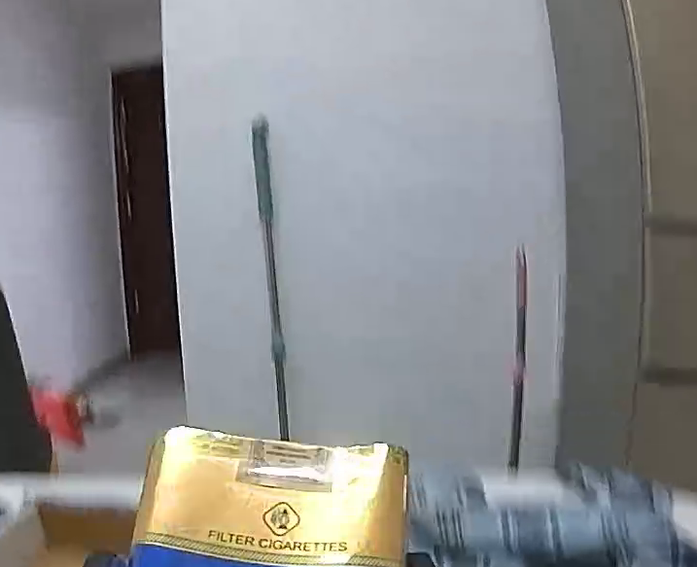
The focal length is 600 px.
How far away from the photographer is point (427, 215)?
1.40 m

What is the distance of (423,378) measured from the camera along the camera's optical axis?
1.43 meters

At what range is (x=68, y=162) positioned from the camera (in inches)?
132.01

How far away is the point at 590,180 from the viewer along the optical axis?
1.19 m

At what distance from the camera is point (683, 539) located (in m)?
0.28

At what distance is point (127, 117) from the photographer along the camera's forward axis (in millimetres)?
3986

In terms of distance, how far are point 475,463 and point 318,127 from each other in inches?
35.50

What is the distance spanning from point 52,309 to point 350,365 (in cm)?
234.0

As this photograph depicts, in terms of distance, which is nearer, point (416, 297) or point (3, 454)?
point (3, 454)

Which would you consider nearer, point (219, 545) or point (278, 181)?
point (219, 545)

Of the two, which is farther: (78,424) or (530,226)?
(78,424)

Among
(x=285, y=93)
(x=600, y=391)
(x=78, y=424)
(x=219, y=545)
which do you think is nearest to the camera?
(x=219, y=545)

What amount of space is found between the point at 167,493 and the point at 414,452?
1398 millimetres

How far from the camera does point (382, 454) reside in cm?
11.8

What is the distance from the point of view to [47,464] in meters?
1.15

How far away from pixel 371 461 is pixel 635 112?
3.287ft

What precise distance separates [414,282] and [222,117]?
0.60 metres

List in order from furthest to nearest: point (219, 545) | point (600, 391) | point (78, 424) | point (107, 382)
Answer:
point (107, 382), point (78, 424), point (600, 391), point (219, 545)

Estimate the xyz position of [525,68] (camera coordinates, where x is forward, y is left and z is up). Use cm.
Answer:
(135.7, -43.9, 53.6)

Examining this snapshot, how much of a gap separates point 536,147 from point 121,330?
11.219ft

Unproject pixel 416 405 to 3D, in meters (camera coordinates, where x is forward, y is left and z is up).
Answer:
(1.432, -0.169, -0.290)

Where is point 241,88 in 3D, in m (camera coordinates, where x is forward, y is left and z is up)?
(1.383, 0.240, 0.481)

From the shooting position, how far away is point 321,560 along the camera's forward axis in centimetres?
10.3
